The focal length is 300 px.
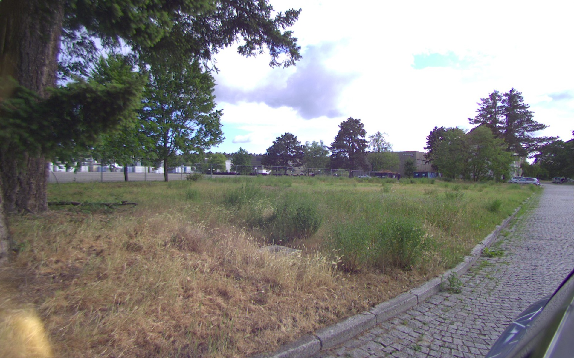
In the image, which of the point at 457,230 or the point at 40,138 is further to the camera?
the point at 457,230

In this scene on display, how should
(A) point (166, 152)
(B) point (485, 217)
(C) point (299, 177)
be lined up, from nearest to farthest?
(B) point (485, 217), (A) point (166, 152), (C) point (299, 177)

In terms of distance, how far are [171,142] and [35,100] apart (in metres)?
20.1

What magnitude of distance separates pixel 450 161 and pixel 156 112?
4968cm

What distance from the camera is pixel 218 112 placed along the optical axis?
2419cm

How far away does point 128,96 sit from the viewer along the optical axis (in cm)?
337

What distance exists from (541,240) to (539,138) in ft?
250

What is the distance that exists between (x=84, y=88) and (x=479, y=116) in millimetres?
85041

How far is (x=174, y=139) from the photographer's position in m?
22.1

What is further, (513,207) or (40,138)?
(513,207)

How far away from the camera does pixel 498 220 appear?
9.08 m

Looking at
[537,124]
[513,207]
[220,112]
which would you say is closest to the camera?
[513,207]

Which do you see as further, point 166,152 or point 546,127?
point 546,127

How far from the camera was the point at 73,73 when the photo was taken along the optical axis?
3159 millimetres

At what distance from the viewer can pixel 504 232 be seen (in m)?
8.34

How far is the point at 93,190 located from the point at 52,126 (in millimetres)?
13007

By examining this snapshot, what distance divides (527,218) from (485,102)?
72787 mm

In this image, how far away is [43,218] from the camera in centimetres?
494

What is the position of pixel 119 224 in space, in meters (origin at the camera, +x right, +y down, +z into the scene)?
(-2.81, 0.82, 5.11)

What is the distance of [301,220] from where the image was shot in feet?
21.6

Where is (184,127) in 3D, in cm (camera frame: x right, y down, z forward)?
(-769, -362, 2299)

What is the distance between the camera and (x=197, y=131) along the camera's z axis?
23.7m

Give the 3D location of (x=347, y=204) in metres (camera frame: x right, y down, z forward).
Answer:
(2.29, 1.01, 10.57)
